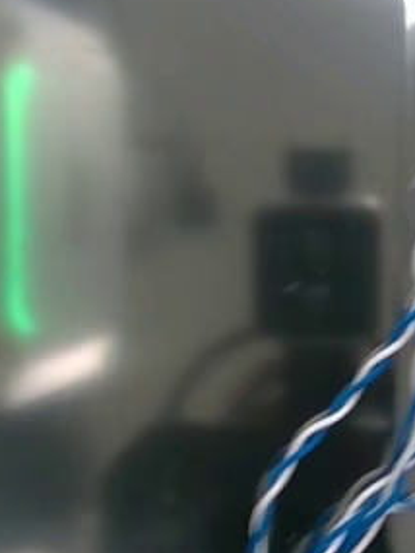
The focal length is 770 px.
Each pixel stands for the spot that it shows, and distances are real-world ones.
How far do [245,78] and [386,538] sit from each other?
7.5 centimetres

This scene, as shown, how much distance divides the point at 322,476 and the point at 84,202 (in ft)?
0.19

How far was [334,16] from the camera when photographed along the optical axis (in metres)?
0.12

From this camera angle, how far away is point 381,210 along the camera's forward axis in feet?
0.38

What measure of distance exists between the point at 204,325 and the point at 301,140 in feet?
0.10

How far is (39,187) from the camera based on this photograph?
12.3 centimetres

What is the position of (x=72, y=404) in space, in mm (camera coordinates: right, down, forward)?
(-21, 21, 124)

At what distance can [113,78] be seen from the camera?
12.0cm

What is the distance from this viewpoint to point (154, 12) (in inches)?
4.69

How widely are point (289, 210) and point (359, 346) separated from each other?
2.3 cm

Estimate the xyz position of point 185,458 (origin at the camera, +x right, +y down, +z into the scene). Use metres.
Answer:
(-0.004, 0.029, 0.122)

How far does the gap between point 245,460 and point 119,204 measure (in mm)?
45

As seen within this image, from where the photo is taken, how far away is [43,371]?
124 mm

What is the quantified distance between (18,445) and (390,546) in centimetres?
6.2

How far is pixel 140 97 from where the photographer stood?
0.12 m

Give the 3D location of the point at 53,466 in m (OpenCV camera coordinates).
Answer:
(-0.025, 0.031, 0.125)

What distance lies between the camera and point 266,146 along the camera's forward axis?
11.8 centimetres

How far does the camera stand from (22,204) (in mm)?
123
